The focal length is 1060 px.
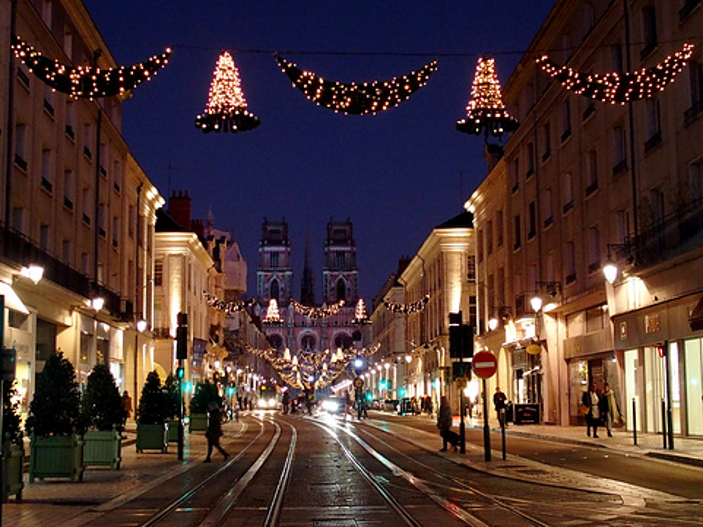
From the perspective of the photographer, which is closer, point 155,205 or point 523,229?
point 523,229

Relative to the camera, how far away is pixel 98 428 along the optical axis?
77.3ft

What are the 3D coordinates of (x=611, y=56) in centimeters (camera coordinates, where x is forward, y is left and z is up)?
(3622, -896, 715)

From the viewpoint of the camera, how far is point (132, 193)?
54.3 meters

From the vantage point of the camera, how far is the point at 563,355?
43.8 metres

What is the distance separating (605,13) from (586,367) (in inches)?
543

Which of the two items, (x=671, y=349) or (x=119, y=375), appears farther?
(x=119, y=375)

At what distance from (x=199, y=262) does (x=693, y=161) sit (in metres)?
52.7

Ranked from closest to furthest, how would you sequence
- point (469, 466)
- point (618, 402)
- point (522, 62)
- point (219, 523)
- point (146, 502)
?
1. point (219, 523)
2. point (146, 502)
3. point (469, 466)
4. point (618, 402)
5. point (522, 62)

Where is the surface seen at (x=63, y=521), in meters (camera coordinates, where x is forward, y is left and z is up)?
(13.35, 3.63, -3.26)

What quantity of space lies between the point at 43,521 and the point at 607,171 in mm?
27558

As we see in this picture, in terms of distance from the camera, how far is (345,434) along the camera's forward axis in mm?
42570

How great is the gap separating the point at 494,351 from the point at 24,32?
33967mm

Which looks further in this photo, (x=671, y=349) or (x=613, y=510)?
(x=671, y=349)

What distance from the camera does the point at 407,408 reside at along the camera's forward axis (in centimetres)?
7945

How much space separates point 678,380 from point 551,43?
1808cm

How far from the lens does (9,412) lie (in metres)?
16.4

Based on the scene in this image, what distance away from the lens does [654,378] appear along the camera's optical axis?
33146 mm

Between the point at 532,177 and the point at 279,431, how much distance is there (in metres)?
16.1

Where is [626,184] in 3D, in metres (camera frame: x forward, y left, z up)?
(34.78, -9.09, 2.61)

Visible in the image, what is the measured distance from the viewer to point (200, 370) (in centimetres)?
7566

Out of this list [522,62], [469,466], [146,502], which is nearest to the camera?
[146,502]

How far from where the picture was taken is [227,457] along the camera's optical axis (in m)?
25.6
